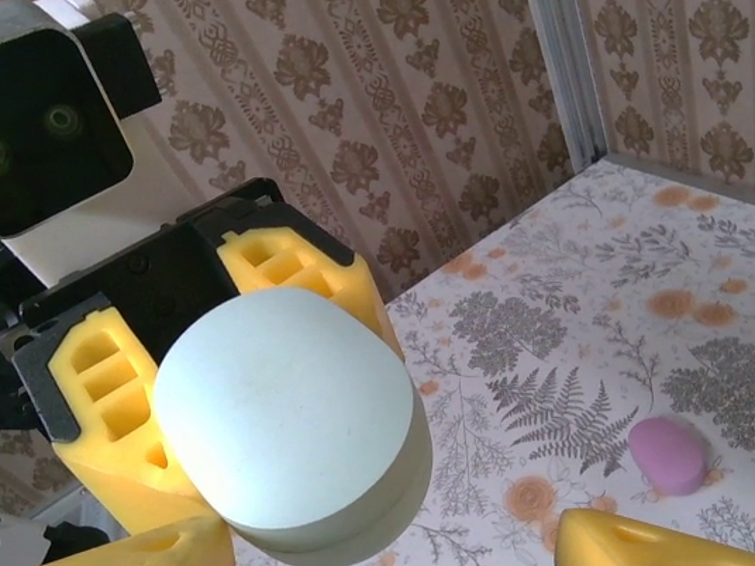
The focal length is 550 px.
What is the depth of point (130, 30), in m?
0.141
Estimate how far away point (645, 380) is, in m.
0.478
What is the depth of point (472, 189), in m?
0.795
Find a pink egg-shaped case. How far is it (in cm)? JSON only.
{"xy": [668, 455], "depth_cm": 39.5}
